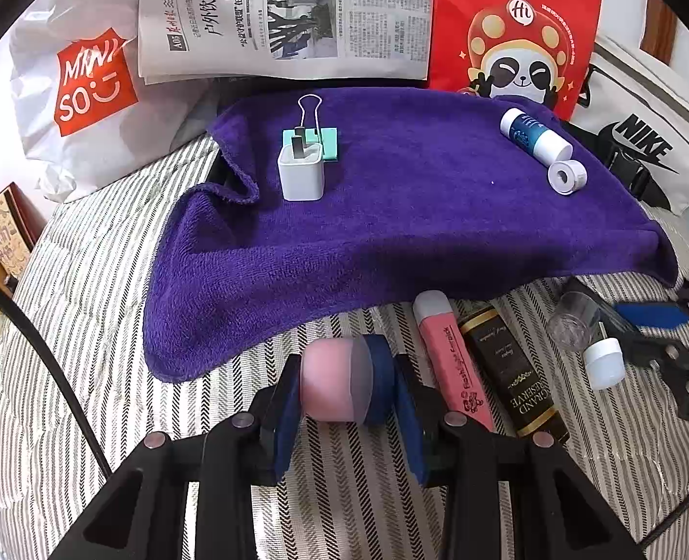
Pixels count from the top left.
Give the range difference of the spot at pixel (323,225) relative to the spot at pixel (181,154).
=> -74 millimeters
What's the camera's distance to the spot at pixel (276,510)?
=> 87 millimeters
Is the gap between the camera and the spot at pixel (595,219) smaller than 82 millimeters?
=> no
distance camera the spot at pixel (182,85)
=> 201 millimeters
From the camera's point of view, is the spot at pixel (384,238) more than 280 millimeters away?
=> no
